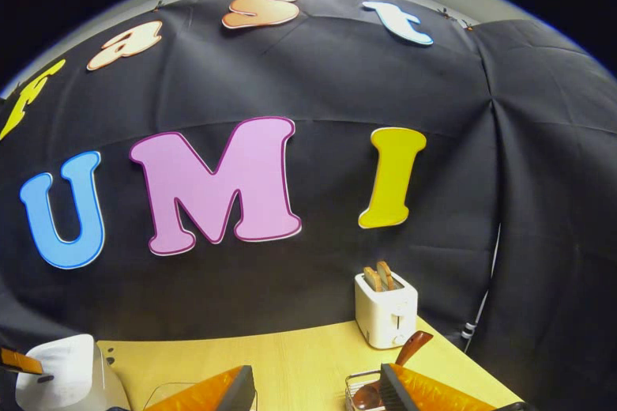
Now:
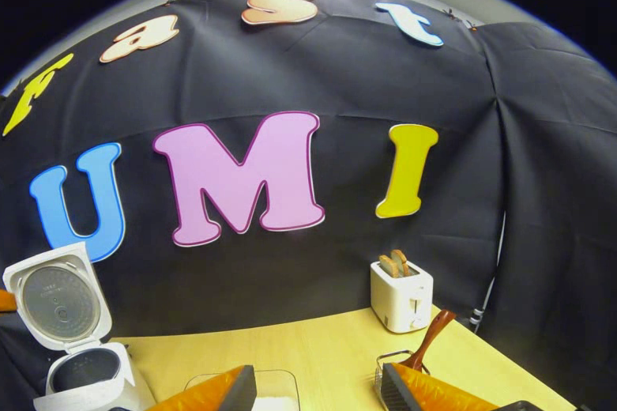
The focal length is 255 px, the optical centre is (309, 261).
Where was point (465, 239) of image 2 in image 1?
[456, 250]
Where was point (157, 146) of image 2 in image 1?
[133, 155]
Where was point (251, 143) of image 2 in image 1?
[224, 151]
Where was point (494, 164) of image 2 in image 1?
[489, 169]
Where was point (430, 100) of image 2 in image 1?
[417, 102]
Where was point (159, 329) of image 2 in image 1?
[140, 336]
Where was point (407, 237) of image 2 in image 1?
[394, 248]
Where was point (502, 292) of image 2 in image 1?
[496, 306]
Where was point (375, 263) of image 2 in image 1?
[359, 275]
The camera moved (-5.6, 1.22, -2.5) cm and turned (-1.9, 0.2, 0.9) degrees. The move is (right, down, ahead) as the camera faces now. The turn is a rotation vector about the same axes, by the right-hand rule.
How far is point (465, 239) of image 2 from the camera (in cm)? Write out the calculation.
Same point in image 1: (456, 250)
Lens distortion: too large to triangulate
Estimated depth ~ 68.2 cm
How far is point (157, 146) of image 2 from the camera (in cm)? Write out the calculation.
Same point in image 1: (133, 155)
Lens distortion: too large to triangulate
Estimated depth ~ 40.9 cm
